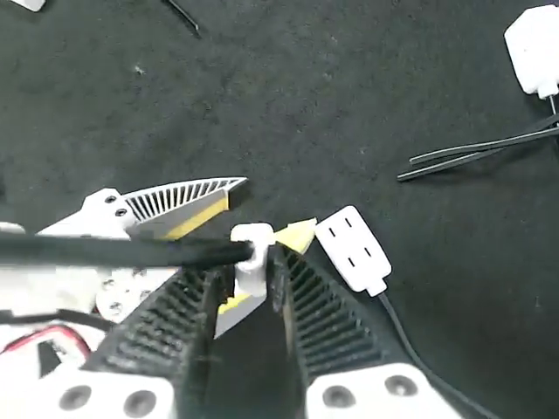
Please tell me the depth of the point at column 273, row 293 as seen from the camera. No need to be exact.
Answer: Approximately 12 centimeters.
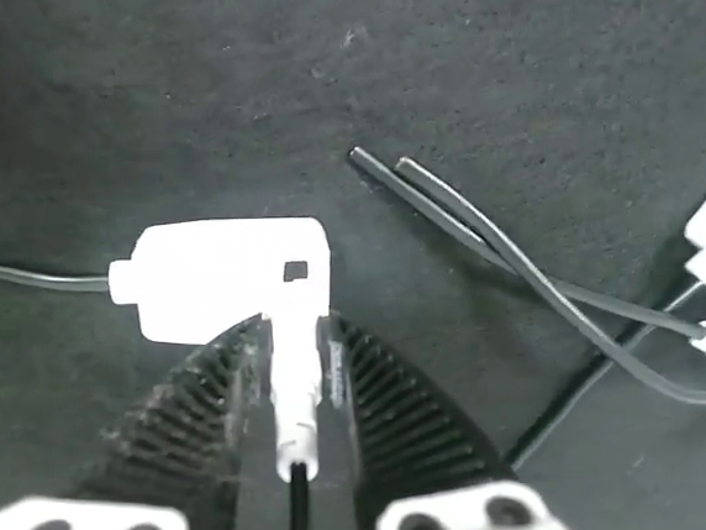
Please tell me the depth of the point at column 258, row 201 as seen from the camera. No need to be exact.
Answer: Approximately 15 centimeters.
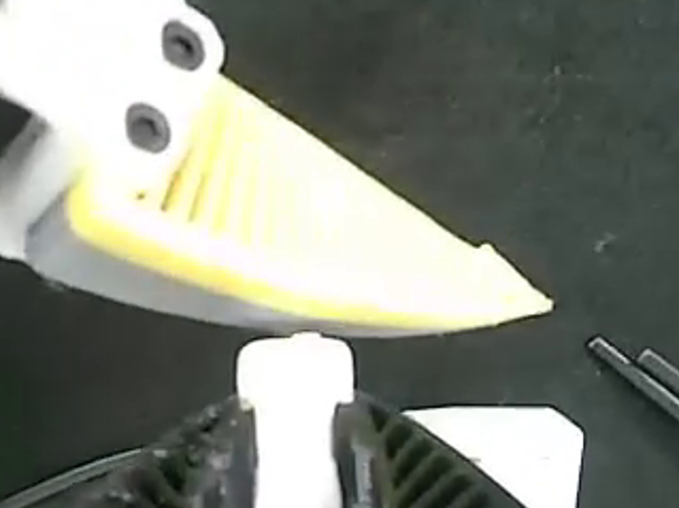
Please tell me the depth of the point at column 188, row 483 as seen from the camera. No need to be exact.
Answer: Approximately 11 centimeters.
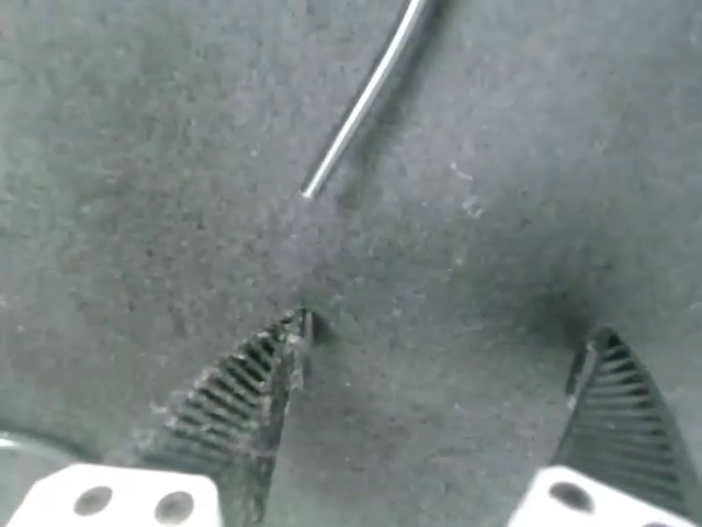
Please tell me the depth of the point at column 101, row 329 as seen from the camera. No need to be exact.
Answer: Approximately 12 centimeters.
